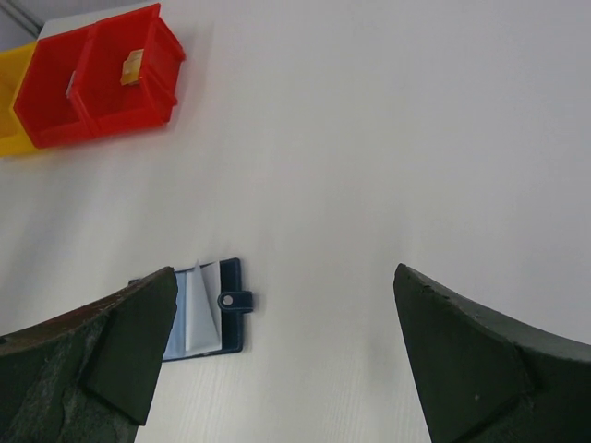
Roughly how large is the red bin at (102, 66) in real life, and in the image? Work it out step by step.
Physical size ≈ 17.2 cm
Edges: (71, 90), (184, 57)
Size in the image = √((184 - 71)² + (90 - 57)²) = 118 px
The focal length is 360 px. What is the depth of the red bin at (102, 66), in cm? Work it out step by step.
Distance = focal length · physical size / size in the image = 360 · 17.2 / 118 = 52.5 cm
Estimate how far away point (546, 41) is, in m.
0.398
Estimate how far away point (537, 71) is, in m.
0.389
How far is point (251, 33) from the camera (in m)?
0.554
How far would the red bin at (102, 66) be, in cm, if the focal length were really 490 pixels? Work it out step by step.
Distance = focal length · physical size / size in the image = 490 · 17.2 / 118 = 71.4 cm
